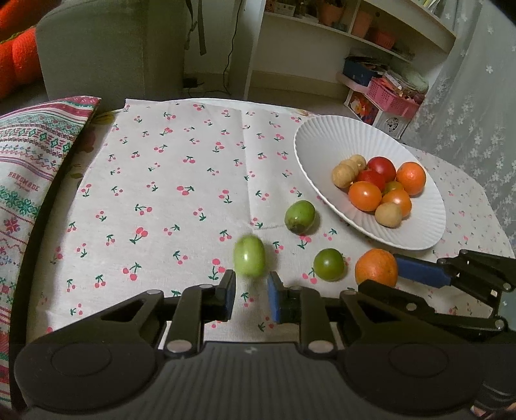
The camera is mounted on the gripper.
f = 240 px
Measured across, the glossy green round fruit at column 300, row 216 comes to 1.0 inches.
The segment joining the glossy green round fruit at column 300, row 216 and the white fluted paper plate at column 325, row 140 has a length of 5.0 inches.
